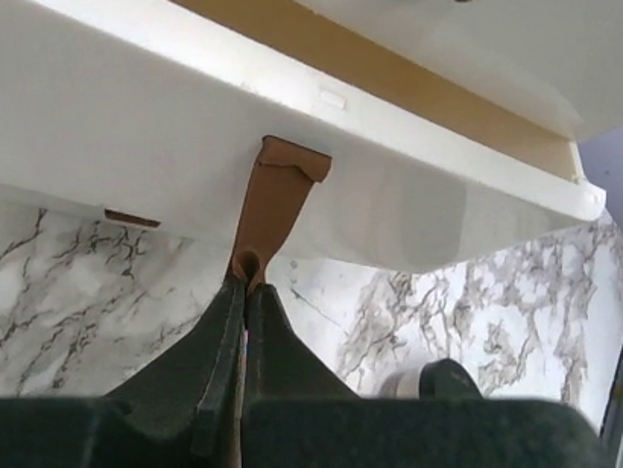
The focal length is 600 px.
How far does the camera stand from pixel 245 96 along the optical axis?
119 millimetres

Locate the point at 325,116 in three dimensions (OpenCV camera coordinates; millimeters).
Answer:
(3, -26, 130)

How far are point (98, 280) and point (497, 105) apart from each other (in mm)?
169

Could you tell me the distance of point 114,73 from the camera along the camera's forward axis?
0.113 metres

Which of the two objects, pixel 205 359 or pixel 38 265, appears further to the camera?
pixel 38 265

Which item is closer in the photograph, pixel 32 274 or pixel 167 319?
pixel 32 274

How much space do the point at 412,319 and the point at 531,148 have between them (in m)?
0.196

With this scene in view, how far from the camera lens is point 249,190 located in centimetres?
14.2

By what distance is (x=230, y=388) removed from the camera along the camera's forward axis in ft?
0.287

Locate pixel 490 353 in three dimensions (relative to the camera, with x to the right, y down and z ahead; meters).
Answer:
(0.120, 0.080, 0.409)

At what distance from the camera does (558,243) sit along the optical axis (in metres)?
0.526

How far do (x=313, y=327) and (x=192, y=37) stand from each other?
222 mm

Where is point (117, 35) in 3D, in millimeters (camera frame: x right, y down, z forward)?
(-34, -35, 103)

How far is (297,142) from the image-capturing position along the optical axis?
13.7 cm

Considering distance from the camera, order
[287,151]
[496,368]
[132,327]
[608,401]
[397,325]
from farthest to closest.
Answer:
[608,401] > [496,368] > [397,325] > [132,327] > [287,151]

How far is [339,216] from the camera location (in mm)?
185

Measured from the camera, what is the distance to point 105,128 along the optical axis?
13.4 centimetres

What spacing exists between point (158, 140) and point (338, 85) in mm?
44

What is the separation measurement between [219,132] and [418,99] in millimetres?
56

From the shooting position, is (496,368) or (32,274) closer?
(32,274)

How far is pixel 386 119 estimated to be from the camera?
0.468 feet

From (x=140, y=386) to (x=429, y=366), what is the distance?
25.6cm

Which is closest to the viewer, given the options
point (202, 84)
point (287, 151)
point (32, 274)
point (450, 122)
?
point (202, 84)
